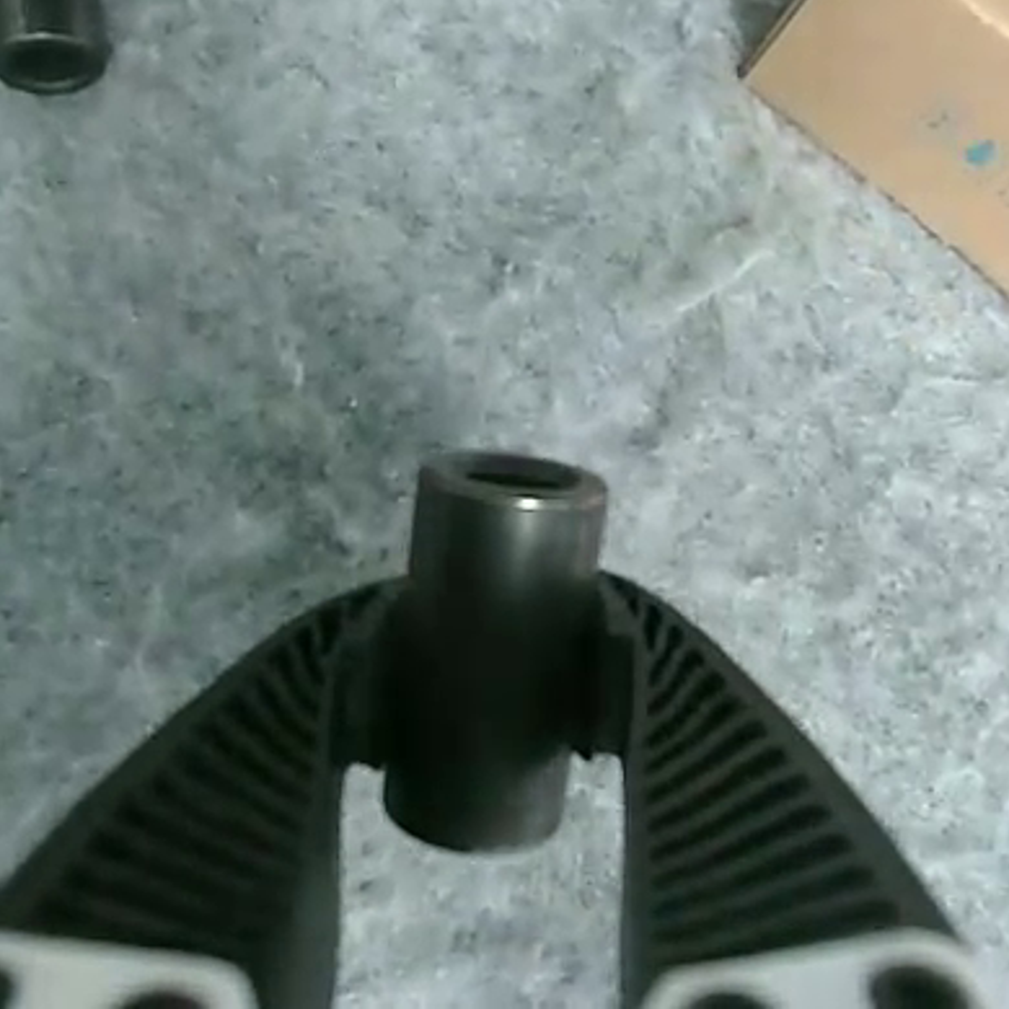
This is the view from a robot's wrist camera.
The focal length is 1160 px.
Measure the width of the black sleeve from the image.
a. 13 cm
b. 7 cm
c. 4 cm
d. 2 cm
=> d
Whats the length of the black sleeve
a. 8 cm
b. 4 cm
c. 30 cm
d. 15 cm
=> b
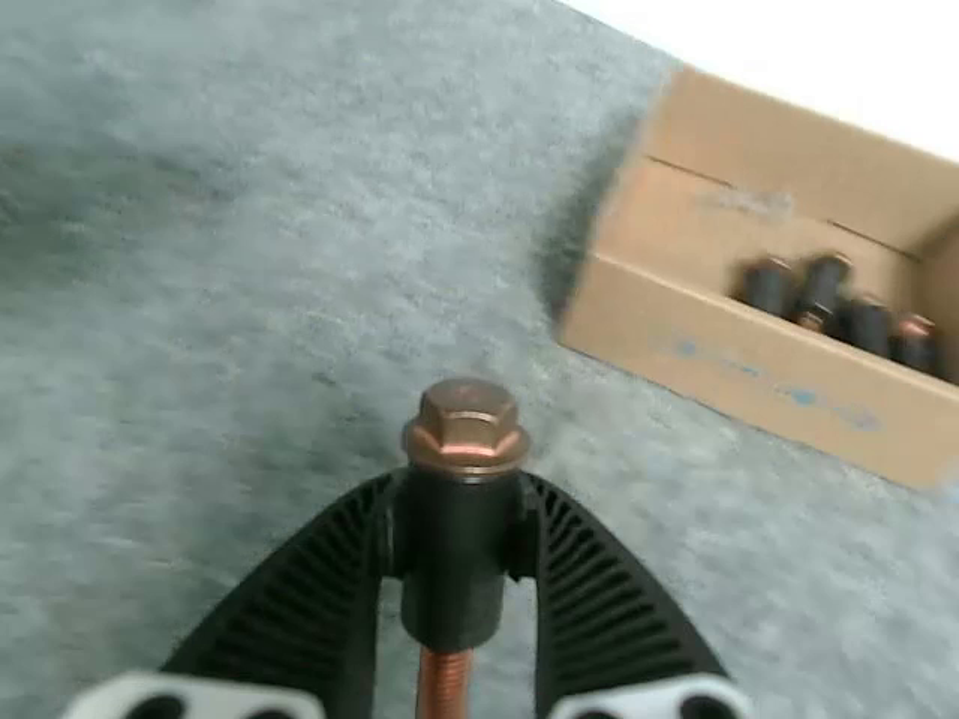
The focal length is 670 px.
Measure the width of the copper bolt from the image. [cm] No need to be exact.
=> 2 cm
